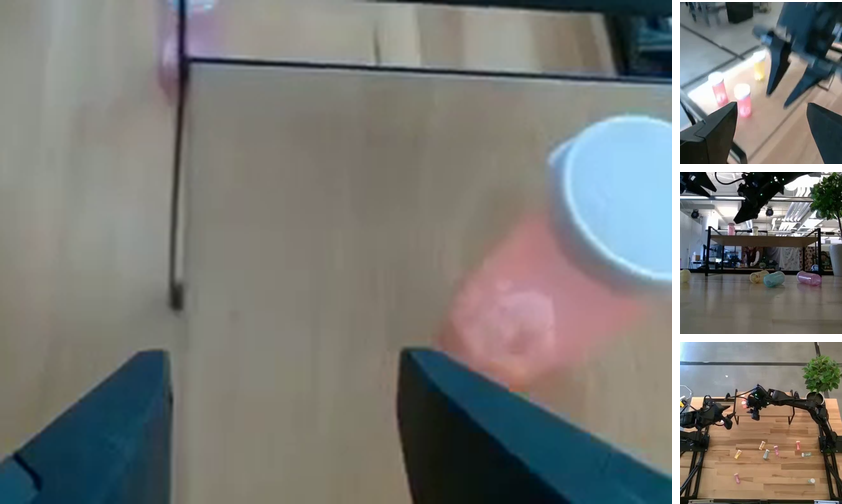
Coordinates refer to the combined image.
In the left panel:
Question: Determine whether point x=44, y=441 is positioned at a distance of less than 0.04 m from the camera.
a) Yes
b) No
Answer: b)

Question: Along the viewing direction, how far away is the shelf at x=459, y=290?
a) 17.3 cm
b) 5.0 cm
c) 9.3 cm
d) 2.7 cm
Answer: a)

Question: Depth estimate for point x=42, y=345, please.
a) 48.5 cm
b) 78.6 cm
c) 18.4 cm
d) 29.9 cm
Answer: d)

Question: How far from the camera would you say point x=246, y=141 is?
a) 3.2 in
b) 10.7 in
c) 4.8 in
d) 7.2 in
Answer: d)

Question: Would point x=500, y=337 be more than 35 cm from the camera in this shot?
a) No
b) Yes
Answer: a)

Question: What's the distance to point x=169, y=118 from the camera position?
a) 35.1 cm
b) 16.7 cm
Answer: a)

